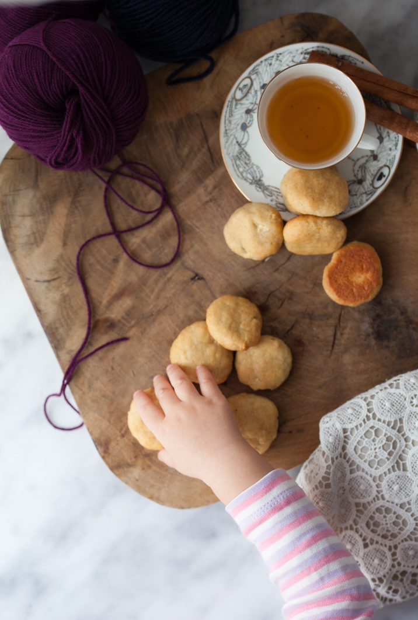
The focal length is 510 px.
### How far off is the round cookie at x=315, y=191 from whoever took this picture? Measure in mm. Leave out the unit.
396

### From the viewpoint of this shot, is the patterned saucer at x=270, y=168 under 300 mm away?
Nope

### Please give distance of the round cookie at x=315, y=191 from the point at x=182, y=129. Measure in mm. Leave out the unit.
129

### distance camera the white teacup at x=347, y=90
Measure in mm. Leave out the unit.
390

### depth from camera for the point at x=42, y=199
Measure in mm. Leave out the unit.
436

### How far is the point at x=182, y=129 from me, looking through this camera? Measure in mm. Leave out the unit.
436

